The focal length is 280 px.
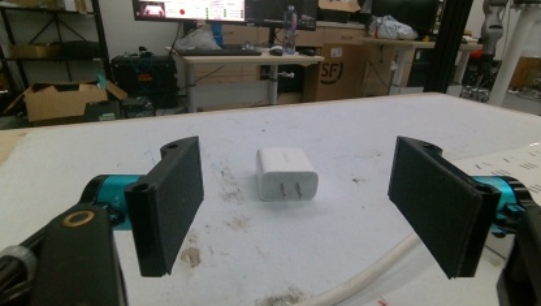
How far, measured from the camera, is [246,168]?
280mm

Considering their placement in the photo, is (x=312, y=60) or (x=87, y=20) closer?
(x=312, y=60)

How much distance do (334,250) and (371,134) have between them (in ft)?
0.794

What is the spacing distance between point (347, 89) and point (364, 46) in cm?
43.3

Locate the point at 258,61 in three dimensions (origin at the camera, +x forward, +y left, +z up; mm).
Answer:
(1470, 64, 477)

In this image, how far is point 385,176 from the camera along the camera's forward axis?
28.0 centimetres

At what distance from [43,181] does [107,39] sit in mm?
2853

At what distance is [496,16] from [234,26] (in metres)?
2.120

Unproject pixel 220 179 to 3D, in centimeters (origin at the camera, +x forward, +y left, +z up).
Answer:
(25.8, 4.6, -2.4)

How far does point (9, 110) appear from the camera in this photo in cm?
217.7

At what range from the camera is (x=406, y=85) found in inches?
106.01

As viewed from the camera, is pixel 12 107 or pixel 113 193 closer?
pixel 113 193

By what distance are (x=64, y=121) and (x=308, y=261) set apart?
7.617 ft

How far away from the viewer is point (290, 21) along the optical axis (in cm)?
161.7

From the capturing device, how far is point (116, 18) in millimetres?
2519

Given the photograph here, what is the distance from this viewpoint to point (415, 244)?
0.188m

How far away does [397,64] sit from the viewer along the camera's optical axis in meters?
2.267

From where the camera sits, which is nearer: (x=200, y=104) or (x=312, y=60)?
(x=312, y=60)

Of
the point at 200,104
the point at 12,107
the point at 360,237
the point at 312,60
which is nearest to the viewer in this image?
the point at 360,237

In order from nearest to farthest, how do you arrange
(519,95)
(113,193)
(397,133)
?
(113,193) < (397,133) < (519,95)

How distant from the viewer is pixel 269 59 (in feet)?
4.891

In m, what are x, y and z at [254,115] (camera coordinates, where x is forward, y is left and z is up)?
(0.443, 0.025, 0.059)
